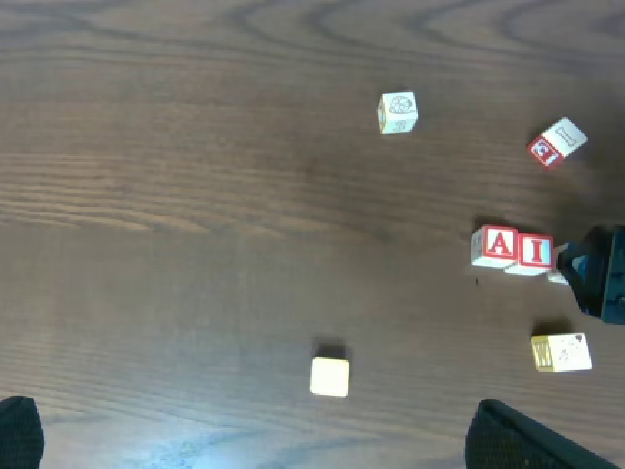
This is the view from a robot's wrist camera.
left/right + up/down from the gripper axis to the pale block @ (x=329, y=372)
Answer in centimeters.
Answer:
The gripper should go 6.8cm to the right and 18.8cm down.
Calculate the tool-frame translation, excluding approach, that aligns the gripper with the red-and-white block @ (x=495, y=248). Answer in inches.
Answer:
Shift 8.5in to the right and 3.9in down.
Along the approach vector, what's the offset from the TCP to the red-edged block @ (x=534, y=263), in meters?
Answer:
Something like 0.287m.
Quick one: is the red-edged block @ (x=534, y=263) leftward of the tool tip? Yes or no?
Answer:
No
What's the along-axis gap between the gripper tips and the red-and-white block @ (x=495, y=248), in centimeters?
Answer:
Estimated 29.8cm.
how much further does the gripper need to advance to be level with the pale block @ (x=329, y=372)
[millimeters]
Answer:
Roughly 240mm.
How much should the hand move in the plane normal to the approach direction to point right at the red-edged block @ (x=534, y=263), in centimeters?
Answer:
It's 24.7cm to the right and 10.8cm down.
